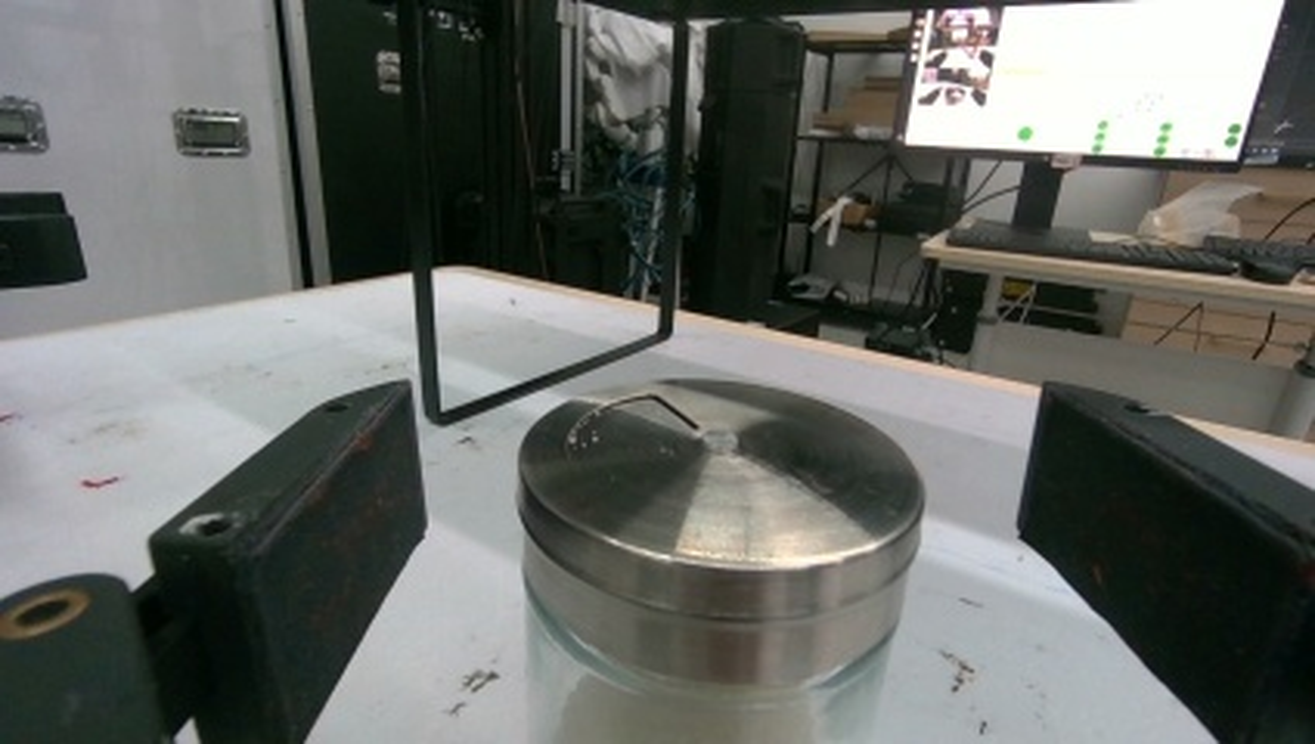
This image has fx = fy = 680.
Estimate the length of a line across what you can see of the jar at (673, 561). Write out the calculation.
True span ≈ 4.3 cm
Opposite edges: (522, 561), (913, 561)
Span in the image = 913 - 522 = 391 px
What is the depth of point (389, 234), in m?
1.971
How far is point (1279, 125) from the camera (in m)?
1.188
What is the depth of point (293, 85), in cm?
170.3
